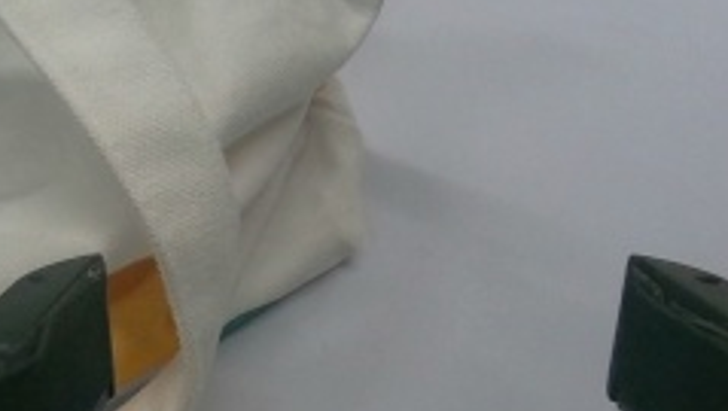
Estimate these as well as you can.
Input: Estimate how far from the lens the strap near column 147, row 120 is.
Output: Depth: 12.6 cm.
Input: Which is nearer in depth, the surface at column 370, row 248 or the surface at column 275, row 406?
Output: Closer: the surface at column 275, row 406
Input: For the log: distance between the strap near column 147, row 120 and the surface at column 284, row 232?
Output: Looks like 7.3 cm.
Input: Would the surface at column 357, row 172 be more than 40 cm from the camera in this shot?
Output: No.
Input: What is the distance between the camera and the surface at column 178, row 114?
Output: The depth is 13.0 cm.
